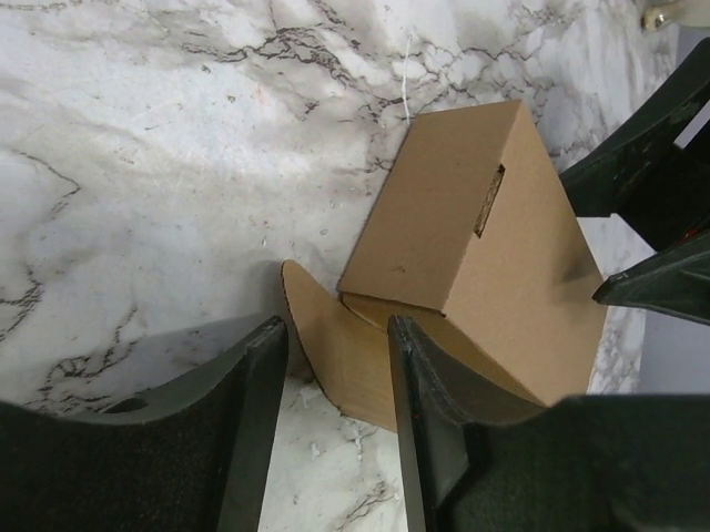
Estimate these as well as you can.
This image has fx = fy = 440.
**Question:** Given the gripper's current pointing direction, how far ahead of the fingertips is the box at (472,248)?
**Answer:** 0.8 in

**Question:** what's the side-to-side gap from the fingers to the box
Options: 1.8 in right | 1.8 in left
**Answer:** 1.8 in right

